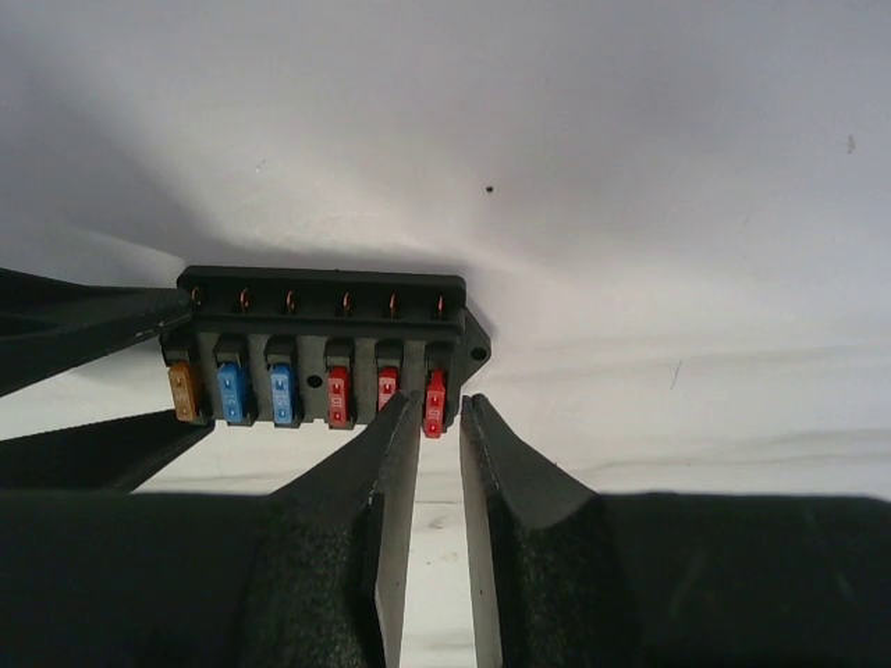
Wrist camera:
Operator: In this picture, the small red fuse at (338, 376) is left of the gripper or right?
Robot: left
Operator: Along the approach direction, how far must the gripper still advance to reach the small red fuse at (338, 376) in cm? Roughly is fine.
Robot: 2 cm
